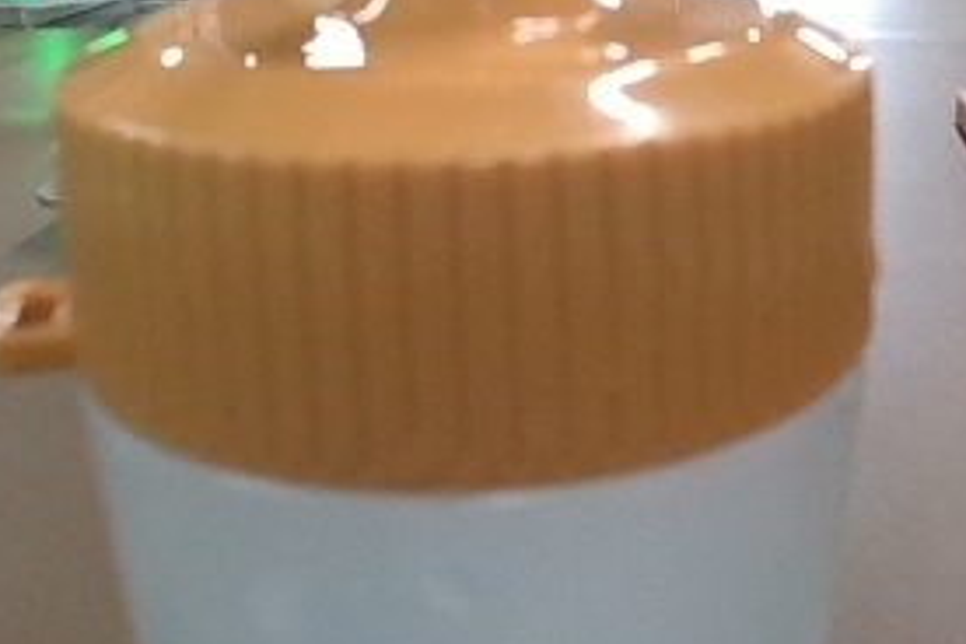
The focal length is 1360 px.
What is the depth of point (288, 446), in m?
0.073
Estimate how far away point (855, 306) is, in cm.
8.6
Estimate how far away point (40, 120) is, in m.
0.740
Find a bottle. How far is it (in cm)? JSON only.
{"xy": [453, 313], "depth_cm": 7.0}
